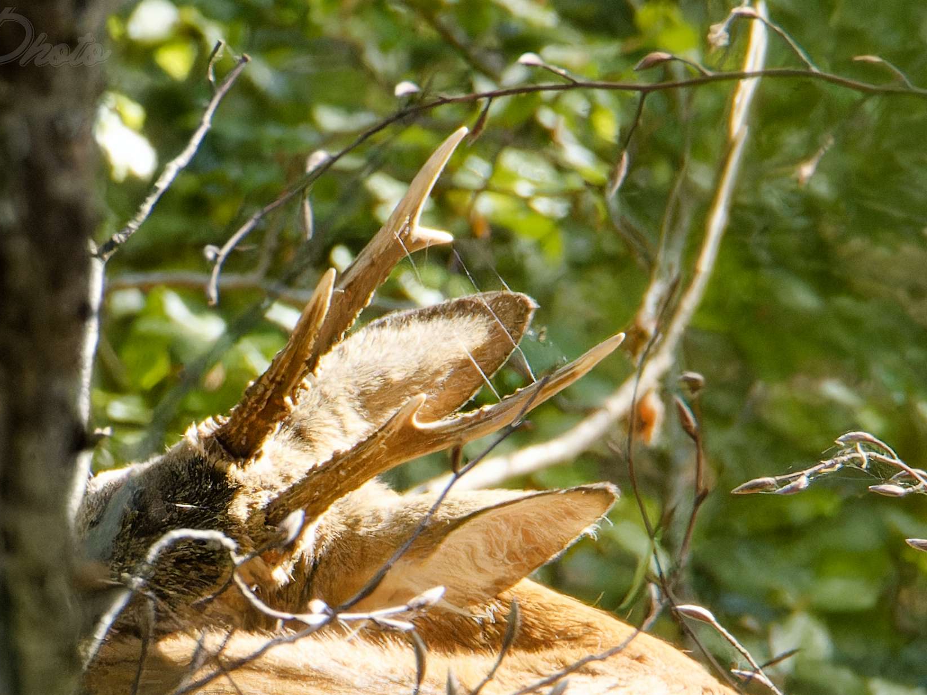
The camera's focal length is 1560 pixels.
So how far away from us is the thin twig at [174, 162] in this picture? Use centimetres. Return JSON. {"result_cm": 78.6}
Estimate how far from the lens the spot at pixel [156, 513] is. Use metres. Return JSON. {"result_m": 0.780}
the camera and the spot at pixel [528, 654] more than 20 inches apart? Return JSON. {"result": true}
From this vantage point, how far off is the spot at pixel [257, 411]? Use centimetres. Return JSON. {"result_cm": 78.1}
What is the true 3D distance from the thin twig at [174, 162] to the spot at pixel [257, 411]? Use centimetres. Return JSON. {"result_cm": 13.2}
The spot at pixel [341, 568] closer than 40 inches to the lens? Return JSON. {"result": true}
